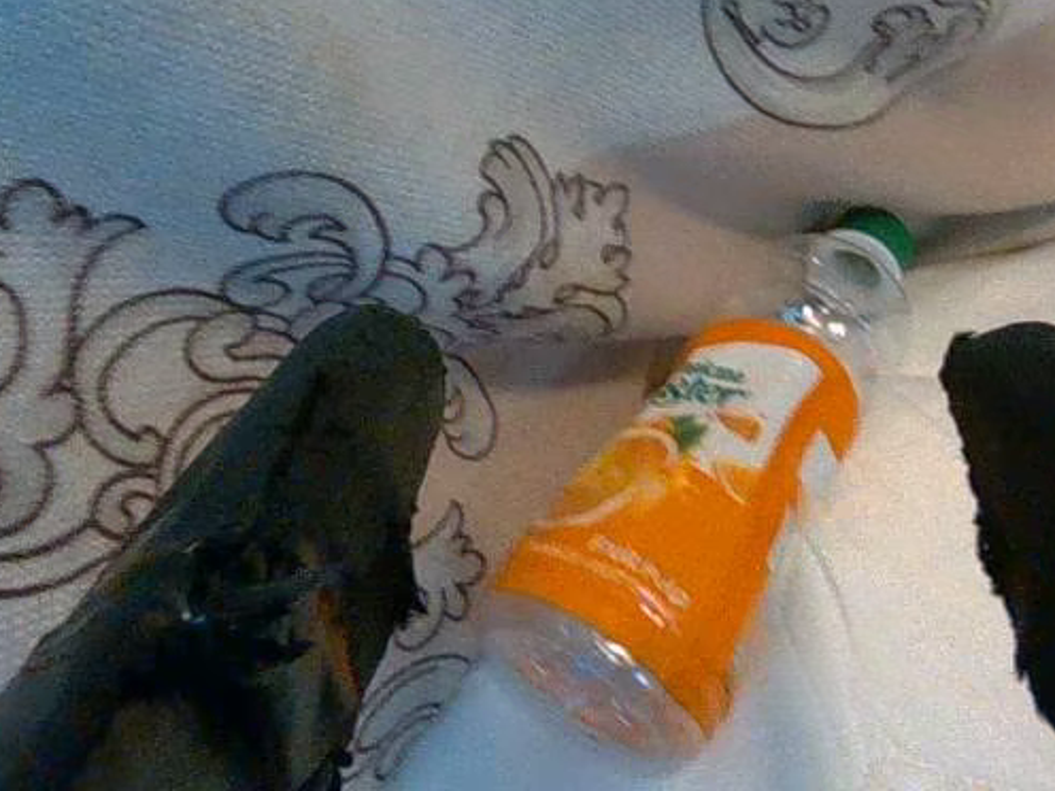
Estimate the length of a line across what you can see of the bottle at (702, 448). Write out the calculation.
Physical size ≈ 14.6 cm
Edge pixels: (575, 722), (802, 236)
Apparent size = √((802 − 575)² + (722 − 236)²) = 536 px
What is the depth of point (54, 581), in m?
0.133
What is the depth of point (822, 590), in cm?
23.2
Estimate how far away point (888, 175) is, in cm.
26.0
